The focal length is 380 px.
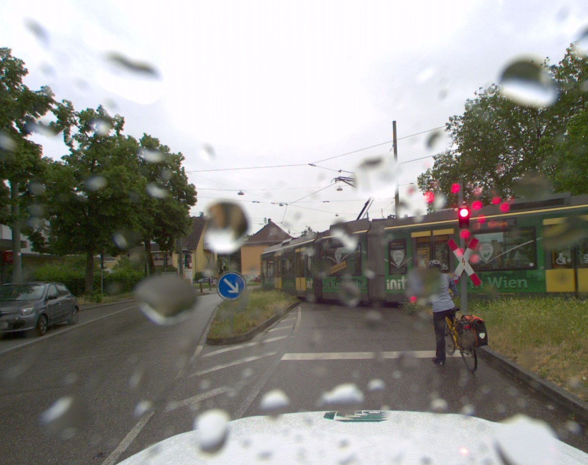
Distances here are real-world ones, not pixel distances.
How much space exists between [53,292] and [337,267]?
9513 mm

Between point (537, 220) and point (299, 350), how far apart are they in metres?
7.81

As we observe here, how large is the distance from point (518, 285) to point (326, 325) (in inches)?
233

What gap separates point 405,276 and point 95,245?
18.5 metres

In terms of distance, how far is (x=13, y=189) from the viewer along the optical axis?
1981 cm

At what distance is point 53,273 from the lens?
30.8 m

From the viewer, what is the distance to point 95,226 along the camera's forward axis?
77.3ft

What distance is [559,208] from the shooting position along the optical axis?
995cm

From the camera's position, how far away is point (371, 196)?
1612cm

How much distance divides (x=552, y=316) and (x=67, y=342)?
37.5ft

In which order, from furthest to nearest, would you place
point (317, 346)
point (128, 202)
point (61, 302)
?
point (128, 202)
point (61, 302)
point (317, 346)

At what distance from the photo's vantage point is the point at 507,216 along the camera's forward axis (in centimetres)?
885

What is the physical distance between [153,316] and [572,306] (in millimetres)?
9467

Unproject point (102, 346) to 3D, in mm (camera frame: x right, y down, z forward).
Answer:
(-4438, 2708, 9610)

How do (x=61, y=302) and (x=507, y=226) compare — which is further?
(x=61, y=302)

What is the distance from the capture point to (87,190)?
23.0m

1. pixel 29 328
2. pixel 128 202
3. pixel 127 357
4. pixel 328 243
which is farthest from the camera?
pixel 128 202

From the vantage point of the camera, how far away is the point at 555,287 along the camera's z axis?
9768mm

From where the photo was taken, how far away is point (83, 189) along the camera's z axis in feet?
75.2

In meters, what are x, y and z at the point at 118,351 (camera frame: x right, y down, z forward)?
(-3.66, 2.55, 8.58)

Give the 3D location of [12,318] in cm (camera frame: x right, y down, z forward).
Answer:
(-752, 238, 1149)

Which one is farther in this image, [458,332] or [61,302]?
[61,302]

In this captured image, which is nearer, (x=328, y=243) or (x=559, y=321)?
(x=559, y=321)
